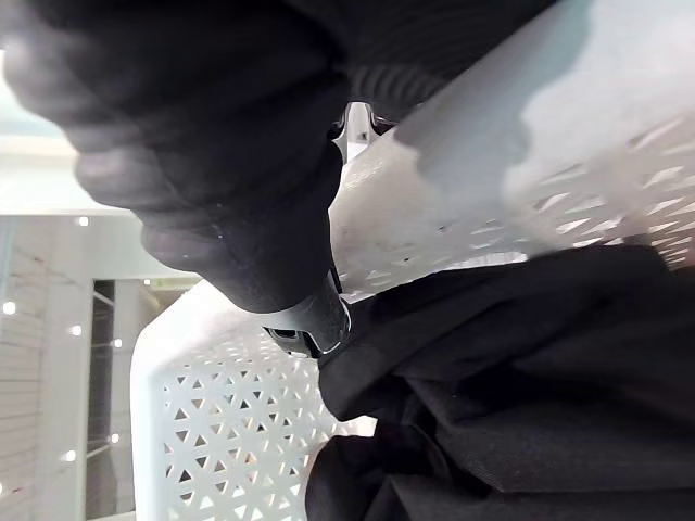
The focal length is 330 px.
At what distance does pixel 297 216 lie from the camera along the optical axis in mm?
62

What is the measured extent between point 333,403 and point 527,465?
82mm

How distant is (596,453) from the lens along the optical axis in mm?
92

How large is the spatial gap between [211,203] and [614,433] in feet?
0.39

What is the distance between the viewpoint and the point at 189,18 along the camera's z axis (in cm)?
3.7

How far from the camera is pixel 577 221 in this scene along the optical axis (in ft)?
0.29

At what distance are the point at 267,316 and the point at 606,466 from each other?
0.10m

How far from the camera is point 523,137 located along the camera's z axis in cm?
6.2

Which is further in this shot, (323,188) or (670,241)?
(670,241)

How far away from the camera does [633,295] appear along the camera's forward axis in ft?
0.36

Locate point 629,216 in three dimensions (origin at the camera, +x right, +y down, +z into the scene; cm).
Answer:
(7.8, -1.5, 8.8)

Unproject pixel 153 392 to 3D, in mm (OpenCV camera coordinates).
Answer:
(-92, 60, 163)

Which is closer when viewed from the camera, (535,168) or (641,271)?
(535,168)

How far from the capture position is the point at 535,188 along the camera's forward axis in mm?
70

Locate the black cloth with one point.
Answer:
(510, 402)

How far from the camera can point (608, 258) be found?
105mm

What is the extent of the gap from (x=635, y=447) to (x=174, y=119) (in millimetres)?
131

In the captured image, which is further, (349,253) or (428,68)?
(349,253)
